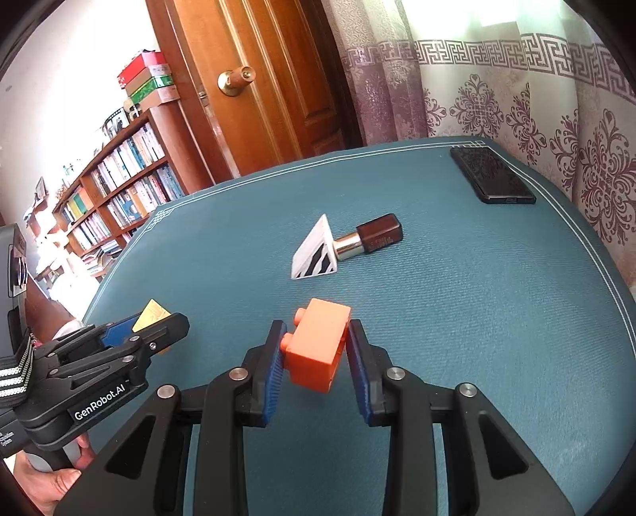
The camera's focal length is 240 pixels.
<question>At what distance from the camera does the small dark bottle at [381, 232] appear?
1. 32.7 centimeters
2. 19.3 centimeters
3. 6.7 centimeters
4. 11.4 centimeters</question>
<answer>2. 19.3 centimeters</answer>
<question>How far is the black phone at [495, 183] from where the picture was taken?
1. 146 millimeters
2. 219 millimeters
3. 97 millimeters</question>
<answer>2. 219 millimeters</answer>
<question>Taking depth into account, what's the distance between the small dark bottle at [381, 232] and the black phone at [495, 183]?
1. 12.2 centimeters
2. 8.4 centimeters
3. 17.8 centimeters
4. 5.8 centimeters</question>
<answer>3. 17.8 centimeters</answer>
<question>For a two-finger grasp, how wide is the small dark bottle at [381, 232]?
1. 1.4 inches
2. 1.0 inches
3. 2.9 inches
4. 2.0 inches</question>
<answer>2. 1.0 inches</answer>
